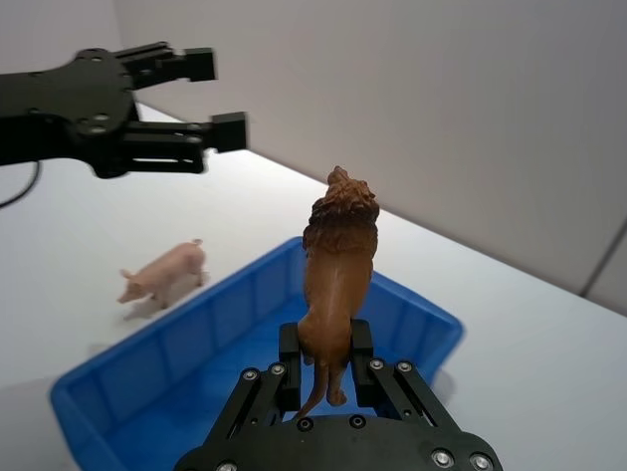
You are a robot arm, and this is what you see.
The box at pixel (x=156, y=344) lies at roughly 0.28 m from the camera.
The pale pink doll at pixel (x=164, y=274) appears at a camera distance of 0.38 m.
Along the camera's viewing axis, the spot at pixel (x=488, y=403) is 0.33 m out.
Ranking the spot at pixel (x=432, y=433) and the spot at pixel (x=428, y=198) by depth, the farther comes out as the spot at pixel (x=428, y=198).
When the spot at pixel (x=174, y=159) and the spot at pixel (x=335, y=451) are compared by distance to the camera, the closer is the spot at pixel (x=335, y=451).
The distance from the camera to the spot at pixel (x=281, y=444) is 0.10 m.
